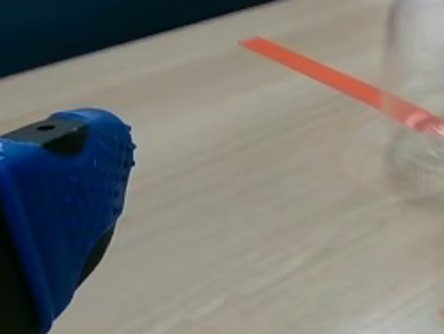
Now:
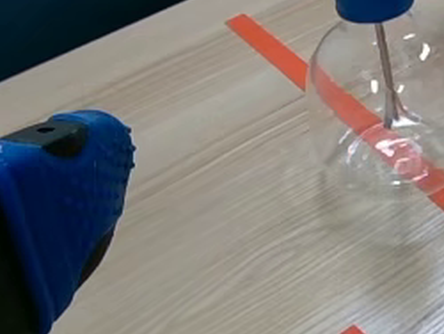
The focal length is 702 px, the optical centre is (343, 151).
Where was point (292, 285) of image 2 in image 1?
[382, 254]
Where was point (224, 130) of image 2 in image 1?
[259, 123]
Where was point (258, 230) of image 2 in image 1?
[324, 205]
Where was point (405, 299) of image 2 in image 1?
out of view
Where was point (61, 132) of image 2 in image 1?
on the gripper
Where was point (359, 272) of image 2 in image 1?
out of view
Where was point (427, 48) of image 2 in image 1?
out of view
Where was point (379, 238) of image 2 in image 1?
out of view
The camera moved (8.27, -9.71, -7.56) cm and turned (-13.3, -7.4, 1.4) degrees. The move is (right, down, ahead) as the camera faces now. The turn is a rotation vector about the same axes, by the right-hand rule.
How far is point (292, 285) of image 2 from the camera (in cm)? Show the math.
Match in image 1: (382, 254)
Lens distortion: small
Without the rotation = (382, 254) rotated by (13.3, 7.4, -1.4) degrees = (474, 88)
Disparity in y = 88 − 285 = -197 px
Pixels from centre = 88 − 151 = -63 px
Depth = (focal length × move down − pixels from centre × move ahead) / disparity = (702 × (-9.71) − (-63) × (-7.56)) / (-197) = (-6816.42 − 476.28) / (-197) = -7292.7 / (-197) = 37.0 cm
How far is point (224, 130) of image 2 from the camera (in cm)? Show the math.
Match in image 1: (259, 123)
Lens distortion: small
Without the rotation = (259, 123) rotated by (13.3, 7.4, -1.4) degrees = (346, -43)
Disparity in y = -43 − 130 = -173 px
Pixels from centre = -43 − 151 = -194 px
Depth = (focal length × move down − pixels from centre × move ahead) / disparity = (702 × (-9.71) − (-194) × (-7.56)) / (-173) = (-6816.42 − 1466.64) / (-173) = -8283.06 / (-173) = 47.9 cm
